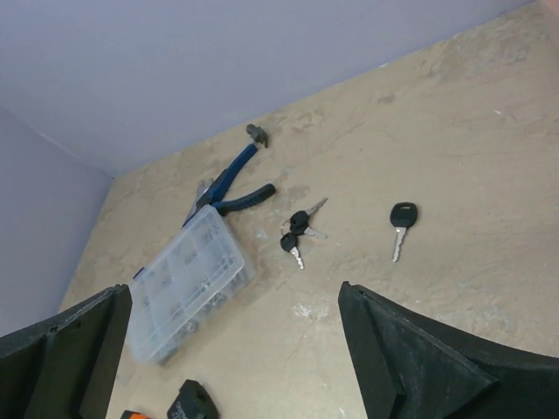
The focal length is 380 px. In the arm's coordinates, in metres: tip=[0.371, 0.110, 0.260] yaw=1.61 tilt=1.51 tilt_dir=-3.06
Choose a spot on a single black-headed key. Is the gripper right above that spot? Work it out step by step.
Single black-headed key: at (401, 223)
Where the gripper would land: (440, 397)
Gap right in the image ≈ 0.016 m, ignoring height (the point only appears left of the landing spot because of the viewpoint)
Gap up in the image ≈ 0.160 m
Image right, in the arm's axes = (cos(yaw), sin(yaw)) = (cos(1.61), sin(1.61)) = (-0.039, 0.999)
Image up, in the arm's axes = (-sin(yaw), cos(yaw)) = (-0.999, -0.039)
Move = gap right × image right + gap up × image up = 0.016 × (-0.039, 0.999) + 0.160 × (-0.999, -0.039) = (-0.160, 0.010) m
Goal = tip + move = (0.371, 0.110) + (-0.160, 0.010) = (0.211, 0.120) m
Length of the move = √((-0.160)² + 0.010²) = 0.160 m
Lined up (within 0.02 m)? 0.160 ≥ 0.02, so no
